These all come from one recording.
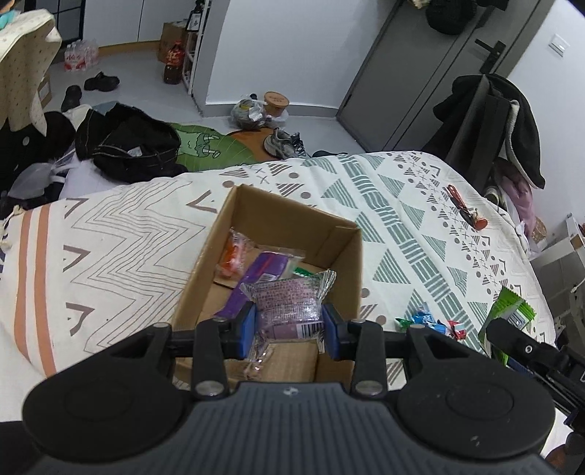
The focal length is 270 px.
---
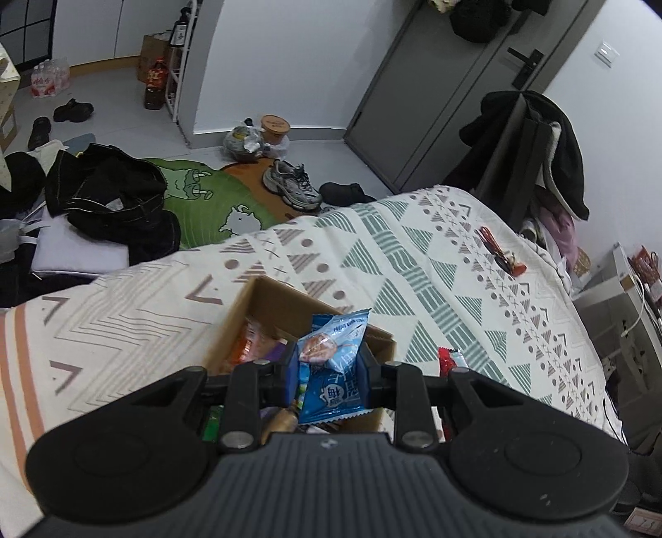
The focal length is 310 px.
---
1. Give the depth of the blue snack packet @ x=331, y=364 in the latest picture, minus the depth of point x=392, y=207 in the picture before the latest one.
-386 mm
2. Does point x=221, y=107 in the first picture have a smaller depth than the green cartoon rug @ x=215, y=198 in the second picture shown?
no
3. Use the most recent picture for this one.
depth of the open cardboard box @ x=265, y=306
306 mm
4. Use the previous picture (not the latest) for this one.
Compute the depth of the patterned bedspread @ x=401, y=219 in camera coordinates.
506 mm
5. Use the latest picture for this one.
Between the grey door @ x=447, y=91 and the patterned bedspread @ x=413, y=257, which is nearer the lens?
the patterned bedspread
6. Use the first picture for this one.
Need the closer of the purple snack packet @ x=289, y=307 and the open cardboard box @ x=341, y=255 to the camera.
the purple snack packet
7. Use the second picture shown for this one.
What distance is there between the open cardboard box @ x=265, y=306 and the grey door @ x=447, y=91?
1375 mm
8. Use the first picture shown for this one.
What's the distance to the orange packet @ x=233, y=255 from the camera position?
314 mm
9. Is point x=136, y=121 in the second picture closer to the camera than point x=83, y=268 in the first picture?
no
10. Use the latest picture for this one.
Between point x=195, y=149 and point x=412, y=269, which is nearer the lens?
point x=412, y=269
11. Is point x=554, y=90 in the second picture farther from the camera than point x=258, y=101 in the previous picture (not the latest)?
no
